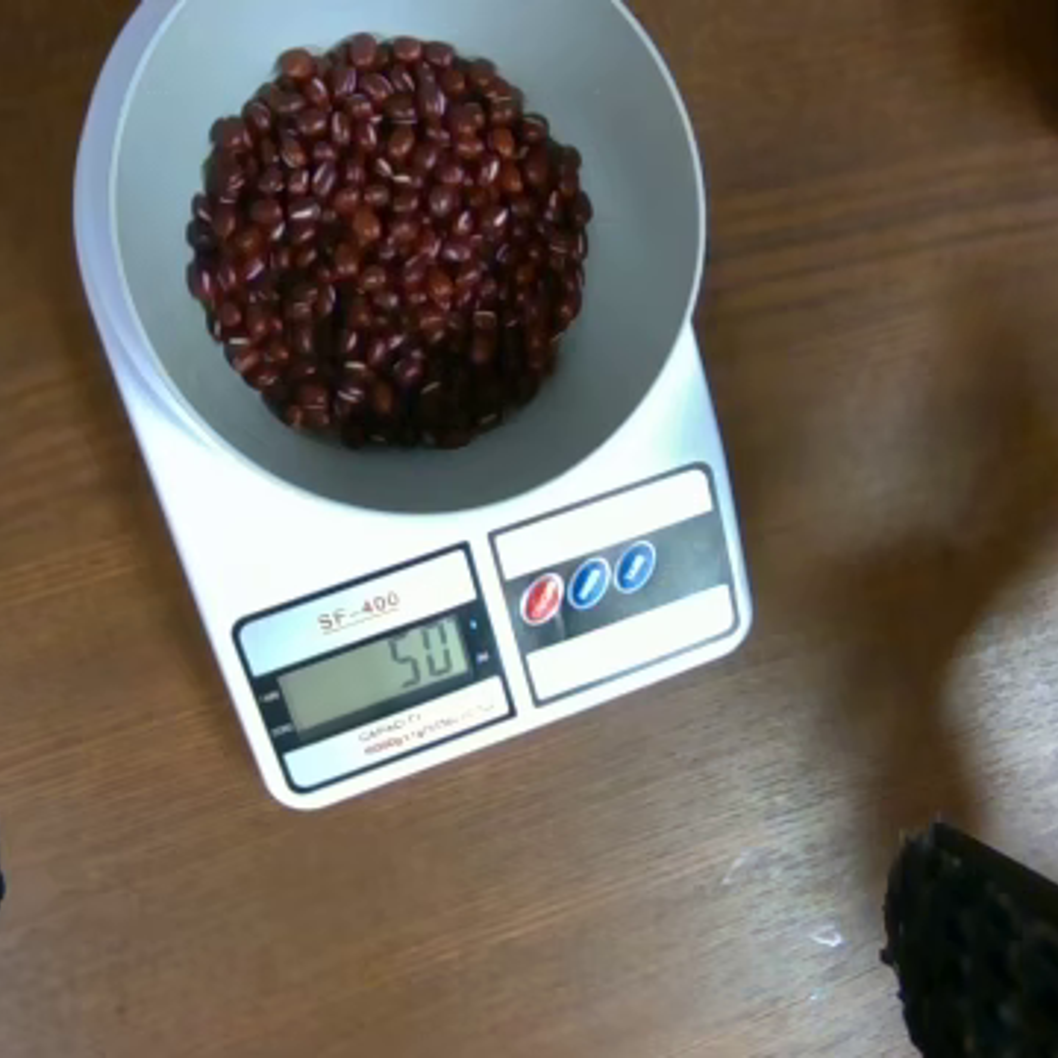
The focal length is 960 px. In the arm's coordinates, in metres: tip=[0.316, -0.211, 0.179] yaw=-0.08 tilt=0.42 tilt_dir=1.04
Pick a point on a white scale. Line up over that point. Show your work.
White scale: pixel (421, 633)
Going straight down, the gripper lands at: (337, 606)
Offset right in the picture ≈ 0.024 m
Offset up in the picture ≈ -0.008 m
Picture right, in the arm's axes = (cos(yaw), sin(yaw)) = (cos(-0.08), sin(-0.08)) = (0.997, -0.080)
Picture up, in the arm's axes = (-sin(yaw), cos(yaw)) = (0.080, 0.997)
Move = offset right * picture right + offset up * picture up = 0.024 * (0.997, -0.080) + (-0.008) * (0.080, 0.997) = (0.023, -0.010) m
Goal = tip + move = (0.316, -0.211) + (0.023, -0.010) = (0.339, -0.221) m
Distance to move = sqrt(0.023^2 + (-0.010)^2) = 0.025 m
Lined up before moving (within 0.02 m)? 0.025 >= 0.02, so no
